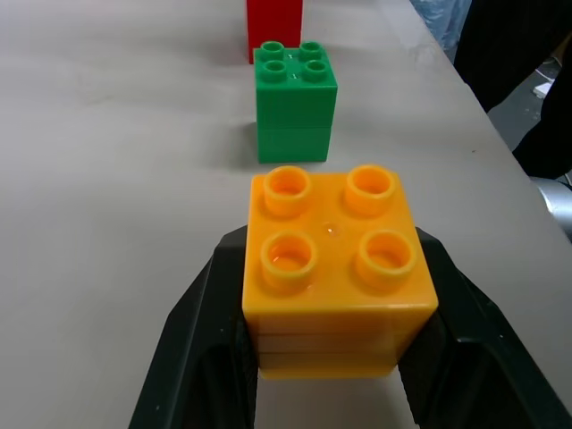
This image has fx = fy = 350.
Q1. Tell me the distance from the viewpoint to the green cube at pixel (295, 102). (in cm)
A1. About 13.6 cm.

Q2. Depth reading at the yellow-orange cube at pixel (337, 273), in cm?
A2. About 6.4 cm.

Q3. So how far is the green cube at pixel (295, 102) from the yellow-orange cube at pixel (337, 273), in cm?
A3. About 9.1 cm.

